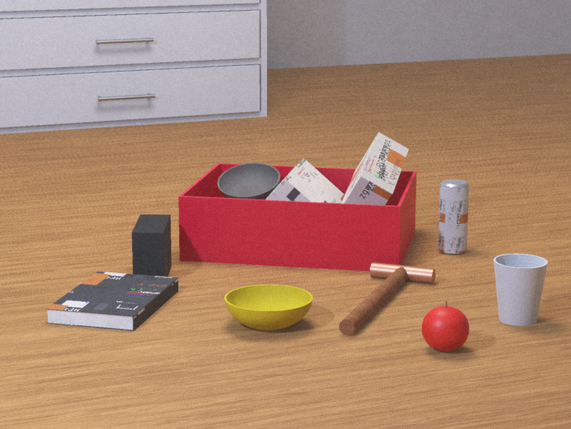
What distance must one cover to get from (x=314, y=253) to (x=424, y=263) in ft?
0.670

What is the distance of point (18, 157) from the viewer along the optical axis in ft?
10.934

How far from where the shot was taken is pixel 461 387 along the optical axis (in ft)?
5.957

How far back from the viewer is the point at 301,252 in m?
2.376

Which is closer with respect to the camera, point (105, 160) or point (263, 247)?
point (263, 247)

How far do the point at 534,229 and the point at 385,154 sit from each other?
0.376 m

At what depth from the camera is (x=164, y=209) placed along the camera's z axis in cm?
280.9

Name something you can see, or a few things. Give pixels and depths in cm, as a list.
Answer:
- cup (519, 287): 204.8 cm
- bowl (249, 181): 259.2 cm

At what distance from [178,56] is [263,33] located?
267mm

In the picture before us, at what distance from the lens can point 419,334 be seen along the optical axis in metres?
2.031

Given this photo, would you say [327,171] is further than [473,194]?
No

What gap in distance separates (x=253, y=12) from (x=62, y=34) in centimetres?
55.8

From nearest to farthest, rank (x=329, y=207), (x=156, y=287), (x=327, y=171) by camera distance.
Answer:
(x=156, y=287) < (x=329, y=207) < (x=327, y=171)

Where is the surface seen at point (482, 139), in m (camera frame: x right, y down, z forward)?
(0.530, -0.200, 3.576)

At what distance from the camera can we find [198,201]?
239.1 cm

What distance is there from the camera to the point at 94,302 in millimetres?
2105

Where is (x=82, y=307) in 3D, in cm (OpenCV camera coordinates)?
(-31.7, 14.5, 207.7)

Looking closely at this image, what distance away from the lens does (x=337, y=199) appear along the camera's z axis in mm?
2532
